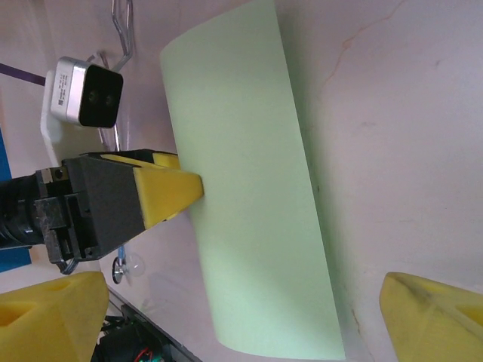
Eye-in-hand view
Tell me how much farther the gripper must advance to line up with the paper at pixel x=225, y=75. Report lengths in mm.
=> 105 millimetres ahead.
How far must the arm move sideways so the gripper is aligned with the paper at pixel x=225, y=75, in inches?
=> Close to 0.4 inches to the left.
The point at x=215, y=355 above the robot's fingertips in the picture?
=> No.
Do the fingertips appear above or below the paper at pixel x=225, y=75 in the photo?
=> The fingertips appear below the paper at pixel x=225, y=75 in the photo.
